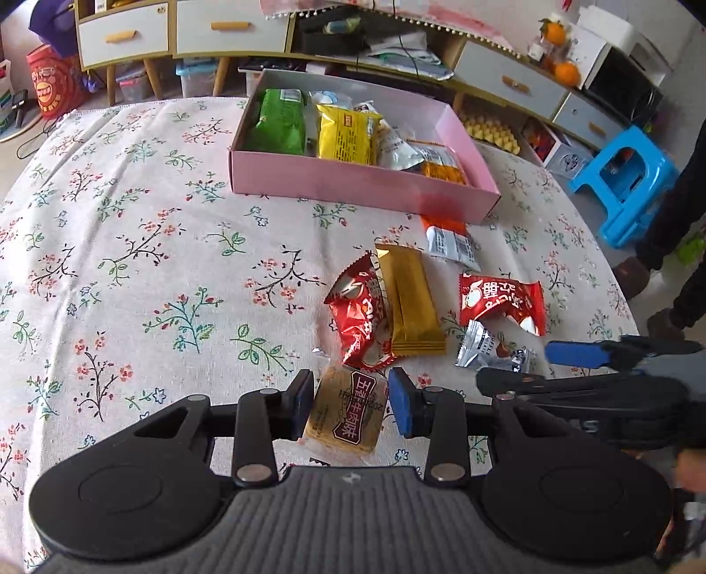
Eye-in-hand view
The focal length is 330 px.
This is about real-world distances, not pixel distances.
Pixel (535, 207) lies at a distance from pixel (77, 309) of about 48 centimetres.
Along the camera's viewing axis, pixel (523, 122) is 119 centimetres out.
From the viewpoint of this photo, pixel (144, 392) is 16 centimetres away.
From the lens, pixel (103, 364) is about 16 centimetres away.
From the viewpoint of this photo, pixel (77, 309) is 17 centimetres away.
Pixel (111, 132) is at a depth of 27 centimetres.
